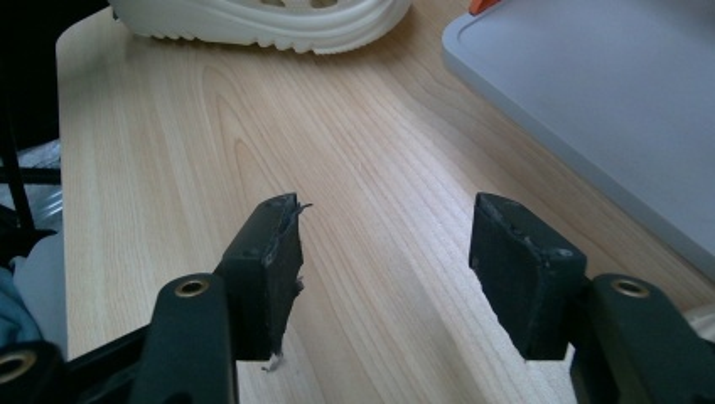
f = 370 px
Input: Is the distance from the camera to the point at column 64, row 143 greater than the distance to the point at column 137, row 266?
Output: yes
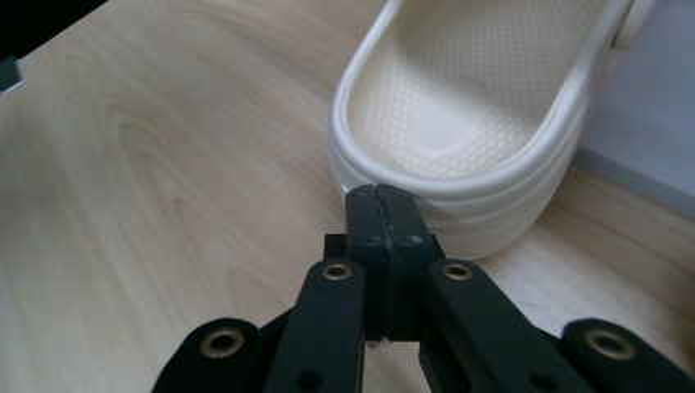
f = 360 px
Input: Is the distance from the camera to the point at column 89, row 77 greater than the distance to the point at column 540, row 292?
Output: yes
